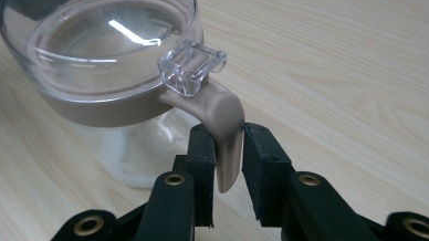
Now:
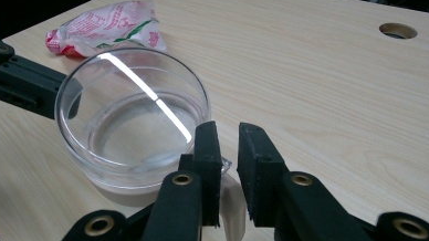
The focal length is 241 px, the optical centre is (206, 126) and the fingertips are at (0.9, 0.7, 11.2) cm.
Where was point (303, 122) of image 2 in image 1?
[310, 68]
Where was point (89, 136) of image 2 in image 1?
[38, 39]
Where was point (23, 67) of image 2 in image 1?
out of view
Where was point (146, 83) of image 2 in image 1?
out of view
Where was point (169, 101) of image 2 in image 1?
[149, 6]
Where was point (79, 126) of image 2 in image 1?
[25, 26]
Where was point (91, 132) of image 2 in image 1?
[41, 34]
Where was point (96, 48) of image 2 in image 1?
out of view
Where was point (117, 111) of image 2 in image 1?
[81, 15]
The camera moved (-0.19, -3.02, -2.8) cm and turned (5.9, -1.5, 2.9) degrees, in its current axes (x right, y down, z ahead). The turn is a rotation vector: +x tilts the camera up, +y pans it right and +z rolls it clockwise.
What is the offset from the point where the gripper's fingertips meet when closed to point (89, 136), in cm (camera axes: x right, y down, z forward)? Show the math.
In image 1: (38, 39)
Lens distortion: small
With the camera's turn undone = (38, 39) rotated by (-5.9, 1.5, -2.9) degrees = (48, 75)
Shift in y = 75 - 136 = -61 px
Pixels from centre = 75 - 126 = -51 px
Depth = (focal length * move down - pixels from centre * move ahead) / shift = (241 * (-3.02) - (-51) * (-2.8)) / (-61) = (-727.82 - 142.8) / (-61) = -870.62 / (-61) = 14.3 cm
Right of the camera = (x - centre x) * depth / focal length = (89 - 206) * 14.3 / 241 = -6.9 cm
Down from the camera = (y - centre y) * depth / focal length = (136 - 126) * 14.3 / 241 = 0.6 cm
From the fingertips = (right, down, depth) - fingertips = (-6.9, 0.6, 14.3) - (0.9, 0.7, 11.2) = (-7.8, -0.1, 3.1) cm
Would closing now pinch that exact spot? no
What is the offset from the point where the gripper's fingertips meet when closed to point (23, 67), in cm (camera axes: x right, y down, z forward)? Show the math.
In image 1: out of view, so can't triangulate
Depth by eye ~ 13.1 cm
Right of the camera = (x - centre x) * depth / focal length = (23 - 206) * 13.1 / 241 = -9.9 cm
Down from the camera = (y - centre y) * depth / focal length = (67 - 126) * 13.1 / 241 = -3.2 cm
From the fingertips = (right, down, depth) - fingertips = (-9.9, -3.2, 13.1) - (0.9, 0.7, 11.2) = (-10.8, -3.9, 1.9) cm
Would closing now pinch that exact spot? no
